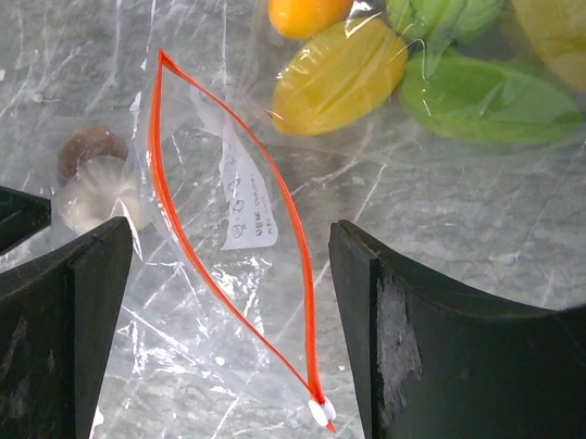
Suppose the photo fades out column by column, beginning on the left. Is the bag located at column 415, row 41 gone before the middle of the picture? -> no
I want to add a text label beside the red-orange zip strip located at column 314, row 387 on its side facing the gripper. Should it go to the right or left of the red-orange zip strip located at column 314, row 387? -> left
